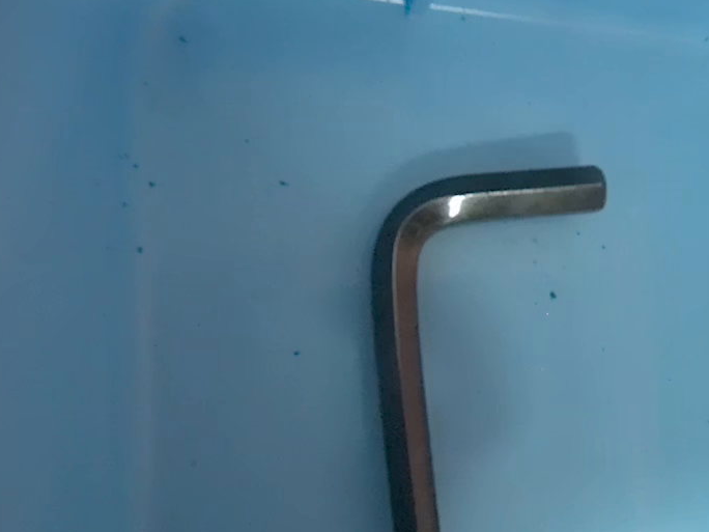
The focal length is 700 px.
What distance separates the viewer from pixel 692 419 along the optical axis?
13.6cm

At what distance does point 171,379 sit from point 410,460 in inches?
1.66

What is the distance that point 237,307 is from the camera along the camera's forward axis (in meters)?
0.126

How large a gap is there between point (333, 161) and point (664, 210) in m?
0.070

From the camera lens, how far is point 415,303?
0.129 m

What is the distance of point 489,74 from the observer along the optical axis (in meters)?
0.134

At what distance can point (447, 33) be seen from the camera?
13.3cm

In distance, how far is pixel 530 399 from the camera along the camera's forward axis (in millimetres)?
132

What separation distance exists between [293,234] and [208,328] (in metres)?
0.020

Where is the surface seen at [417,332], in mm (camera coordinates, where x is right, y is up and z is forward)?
(13, -12, 129)

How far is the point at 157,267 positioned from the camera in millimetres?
125

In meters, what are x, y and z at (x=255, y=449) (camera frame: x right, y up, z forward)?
(-0.015, -0.029, 0.125)

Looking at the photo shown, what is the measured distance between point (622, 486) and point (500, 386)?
0.034m

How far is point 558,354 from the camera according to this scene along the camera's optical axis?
133 millimetres

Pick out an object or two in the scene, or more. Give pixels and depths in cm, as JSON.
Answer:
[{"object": "L-shaped hex key", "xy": [420, 428], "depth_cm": 12.8}]
